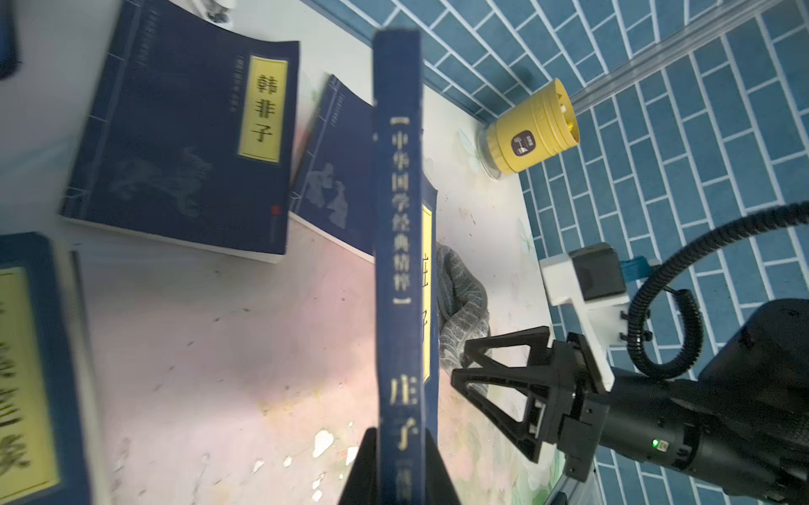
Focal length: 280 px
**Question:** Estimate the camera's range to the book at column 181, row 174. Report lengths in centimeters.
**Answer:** 20.7 centimeters

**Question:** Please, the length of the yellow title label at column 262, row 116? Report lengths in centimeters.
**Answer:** 8.8 centimeters

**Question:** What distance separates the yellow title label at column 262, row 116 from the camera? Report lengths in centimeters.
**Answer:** 24.3 centimeters

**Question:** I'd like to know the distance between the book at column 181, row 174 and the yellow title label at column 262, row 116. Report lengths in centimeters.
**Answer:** 8.0 centimeters

